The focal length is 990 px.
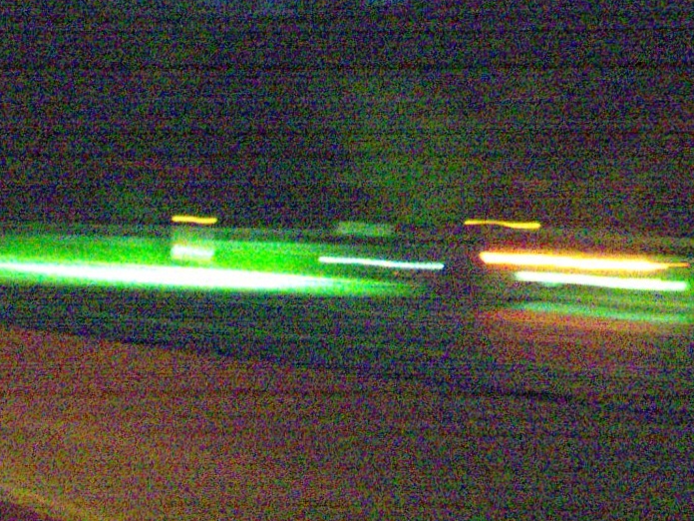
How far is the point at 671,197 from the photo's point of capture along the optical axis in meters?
25.9

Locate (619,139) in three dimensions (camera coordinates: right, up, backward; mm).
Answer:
(7094, 3117, -26692)

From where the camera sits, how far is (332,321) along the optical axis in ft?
43.6

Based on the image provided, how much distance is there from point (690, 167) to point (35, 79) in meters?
33.4

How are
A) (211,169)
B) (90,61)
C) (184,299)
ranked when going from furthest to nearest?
(90,61) > (211,169) > (184,299)

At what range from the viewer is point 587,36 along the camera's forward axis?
3010 cm

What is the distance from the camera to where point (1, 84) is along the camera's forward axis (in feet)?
160

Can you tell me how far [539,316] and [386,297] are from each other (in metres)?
3.57

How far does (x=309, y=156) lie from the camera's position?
107ft

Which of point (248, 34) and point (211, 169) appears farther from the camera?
point (248, 34)

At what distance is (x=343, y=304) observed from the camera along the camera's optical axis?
1619 centimetres

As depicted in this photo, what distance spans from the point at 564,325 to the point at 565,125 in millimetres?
16169

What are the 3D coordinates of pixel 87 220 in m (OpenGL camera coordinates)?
(-10.26, 1.51, -38.38)

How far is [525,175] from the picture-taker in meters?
28.4

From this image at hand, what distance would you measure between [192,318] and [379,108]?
15469 mm

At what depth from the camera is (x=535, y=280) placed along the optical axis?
1690cm

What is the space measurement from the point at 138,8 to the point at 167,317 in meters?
34.7

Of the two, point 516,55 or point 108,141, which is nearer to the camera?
point 516,55

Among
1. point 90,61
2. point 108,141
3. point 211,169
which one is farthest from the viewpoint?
point 90,61

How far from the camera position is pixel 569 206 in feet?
88.2

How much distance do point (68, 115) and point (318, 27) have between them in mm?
11633

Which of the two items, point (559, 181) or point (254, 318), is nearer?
point (254, 318)

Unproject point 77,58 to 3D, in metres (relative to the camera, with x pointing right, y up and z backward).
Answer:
(-13.32, 9.64, -47.50)
